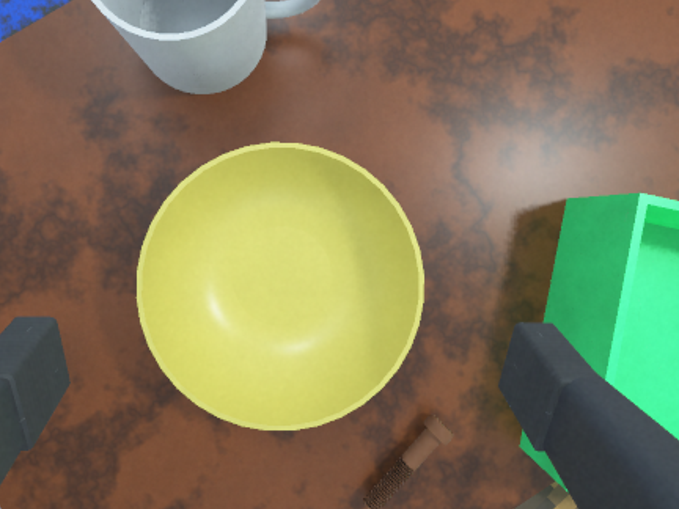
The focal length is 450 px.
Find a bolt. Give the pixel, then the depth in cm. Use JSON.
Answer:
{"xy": [407, 462], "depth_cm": 30.9}

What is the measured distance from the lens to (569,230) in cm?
31.7

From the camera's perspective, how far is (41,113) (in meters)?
0.274

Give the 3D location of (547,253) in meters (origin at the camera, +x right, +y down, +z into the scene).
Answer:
(0.142, -0.002, 0.327)

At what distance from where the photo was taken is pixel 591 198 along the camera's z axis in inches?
11.83

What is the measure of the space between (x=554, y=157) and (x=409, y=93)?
4.34 inches

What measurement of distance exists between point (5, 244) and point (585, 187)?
39.5 cm

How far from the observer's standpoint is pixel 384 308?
0.951 feet

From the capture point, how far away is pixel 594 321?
282mm

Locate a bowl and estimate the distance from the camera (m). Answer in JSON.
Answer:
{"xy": [280, 286], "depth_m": 0.300}

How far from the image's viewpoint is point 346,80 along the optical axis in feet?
0.981

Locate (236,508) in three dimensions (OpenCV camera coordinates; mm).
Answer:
(-70, 167, 312)

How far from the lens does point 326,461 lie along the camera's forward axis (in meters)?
0.317

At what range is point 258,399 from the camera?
0.906 feet
